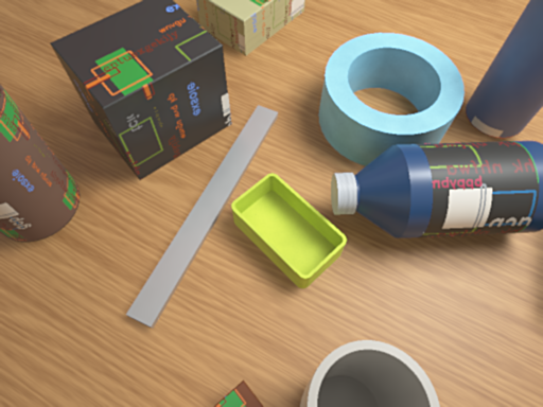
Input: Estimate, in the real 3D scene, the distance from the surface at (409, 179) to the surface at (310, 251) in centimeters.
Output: 9.1
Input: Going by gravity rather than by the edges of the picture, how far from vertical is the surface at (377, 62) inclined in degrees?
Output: 0
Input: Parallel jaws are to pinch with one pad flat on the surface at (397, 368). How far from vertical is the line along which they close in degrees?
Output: 90
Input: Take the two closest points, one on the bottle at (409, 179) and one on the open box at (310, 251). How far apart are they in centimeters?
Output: 0.7
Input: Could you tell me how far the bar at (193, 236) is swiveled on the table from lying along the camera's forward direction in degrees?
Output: 24
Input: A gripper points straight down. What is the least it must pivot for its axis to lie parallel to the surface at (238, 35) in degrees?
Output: 0
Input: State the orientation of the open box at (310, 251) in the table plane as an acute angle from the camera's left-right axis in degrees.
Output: 47
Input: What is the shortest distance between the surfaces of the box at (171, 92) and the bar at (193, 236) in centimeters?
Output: 1.4
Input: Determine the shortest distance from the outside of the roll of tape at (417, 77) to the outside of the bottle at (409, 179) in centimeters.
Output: 0.7
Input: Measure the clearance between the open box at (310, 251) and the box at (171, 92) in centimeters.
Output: 7.4
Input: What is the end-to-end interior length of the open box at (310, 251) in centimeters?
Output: 7.6
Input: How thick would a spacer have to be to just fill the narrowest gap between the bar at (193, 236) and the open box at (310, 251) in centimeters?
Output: 1.2
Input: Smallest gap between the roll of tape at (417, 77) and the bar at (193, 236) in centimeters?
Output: 3.8
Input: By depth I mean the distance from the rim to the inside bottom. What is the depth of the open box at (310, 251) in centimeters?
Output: 2.2
